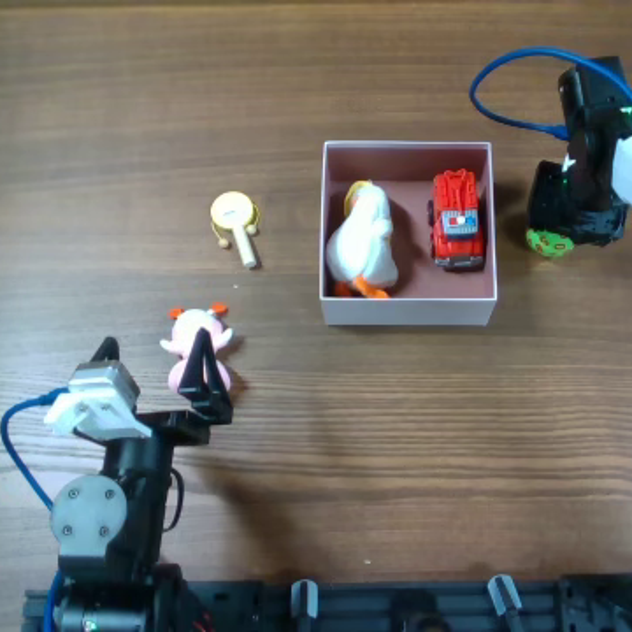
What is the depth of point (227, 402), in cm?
72.9
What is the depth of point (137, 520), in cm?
61.8
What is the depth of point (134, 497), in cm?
61.8
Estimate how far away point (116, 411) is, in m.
0.691
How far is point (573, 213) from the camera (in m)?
0.817
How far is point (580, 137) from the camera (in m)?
0.688
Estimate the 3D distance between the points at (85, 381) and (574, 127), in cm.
51.1
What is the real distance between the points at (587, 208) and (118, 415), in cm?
48.2
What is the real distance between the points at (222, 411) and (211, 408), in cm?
1.8
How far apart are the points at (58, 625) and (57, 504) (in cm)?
11.5
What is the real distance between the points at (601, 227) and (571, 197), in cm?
6.4
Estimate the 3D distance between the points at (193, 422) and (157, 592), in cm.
14.8
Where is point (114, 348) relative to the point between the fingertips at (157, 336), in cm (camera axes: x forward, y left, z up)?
1.5, 4.5, -1.2
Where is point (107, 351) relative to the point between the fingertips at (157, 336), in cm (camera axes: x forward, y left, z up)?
0.4, 4.8, -1.5
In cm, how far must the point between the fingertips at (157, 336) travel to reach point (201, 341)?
5.7
